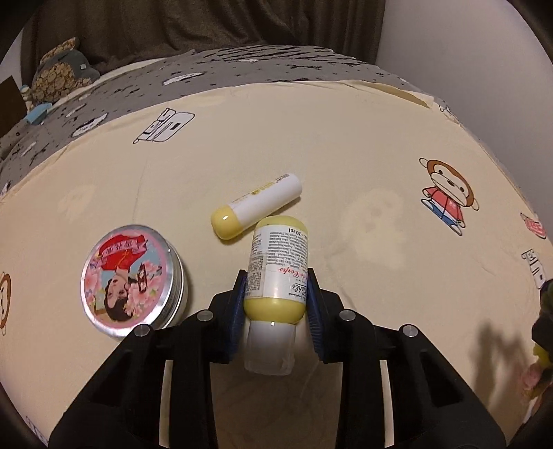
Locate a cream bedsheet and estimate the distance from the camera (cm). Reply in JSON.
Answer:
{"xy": [345, 138], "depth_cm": 21.5}

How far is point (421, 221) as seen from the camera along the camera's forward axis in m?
0.152

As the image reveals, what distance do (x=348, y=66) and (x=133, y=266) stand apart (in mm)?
652

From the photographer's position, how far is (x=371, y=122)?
0.813 feet

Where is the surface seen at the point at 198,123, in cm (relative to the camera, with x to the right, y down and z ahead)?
(-9.4, -11.8, 22.3)

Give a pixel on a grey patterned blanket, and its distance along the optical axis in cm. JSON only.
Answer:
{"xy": [242, 66], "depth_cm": 39.8}

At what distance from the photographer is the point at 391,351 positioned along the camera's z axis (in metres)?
0.062

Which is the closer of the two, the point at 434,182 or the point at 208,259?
the point at 208,259

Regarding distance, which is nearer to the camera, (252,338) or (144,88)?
(252,338)

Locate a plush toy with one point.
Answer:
[58, 69]

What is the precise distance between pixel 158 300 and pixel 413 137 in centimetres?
33.3

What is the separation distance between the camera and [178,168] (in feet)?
0.575

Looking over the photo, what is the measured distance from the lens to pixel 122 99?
31.6cm

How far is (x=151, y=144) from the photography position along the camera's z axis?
0.200 metres

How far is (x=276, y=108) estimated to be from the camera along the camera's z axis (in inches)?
9.71

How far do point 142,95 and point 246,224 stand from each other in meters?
0.403

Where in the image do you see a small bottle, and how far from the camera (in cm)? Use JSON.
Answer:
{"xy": [276, 262], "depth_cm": 10.0}

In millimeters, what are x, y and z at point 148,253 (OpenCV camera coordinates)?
(-68, 16, 97)

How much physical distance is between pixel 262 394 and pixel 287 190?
126 millimetres

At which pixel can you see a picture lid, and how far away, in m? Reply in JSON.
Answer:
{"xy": [129, 276], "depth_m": 0.089}

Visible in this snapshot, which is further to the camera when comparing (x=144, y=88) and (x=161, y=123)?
(x=144, y=88)

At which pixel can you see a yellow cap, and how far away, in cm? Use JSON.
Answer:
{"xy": [226, 223], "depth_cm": 12.7}

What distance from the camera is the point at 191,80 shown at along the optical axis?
13.30 inches
